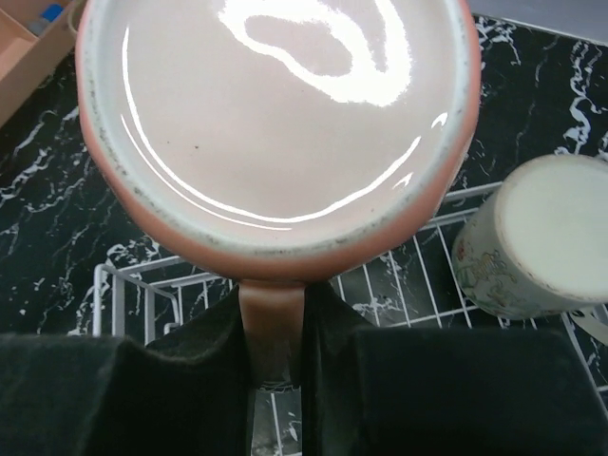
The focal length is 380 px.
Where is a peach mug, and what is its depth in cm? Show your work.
Position in the image: (279, 138)
Edge pixels: (115, 192), (445, 192)
Span in the image = 445 - 115 = 330 px
Physical span ≈ 6.9 cm
Distance = focal length * physical span / span in the image = 380 * 6.9 / 330 = 7.9 cm
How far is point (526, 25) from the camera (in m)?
0.492
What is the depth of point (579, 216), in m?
0.237
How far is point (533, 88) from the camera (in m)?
0.455
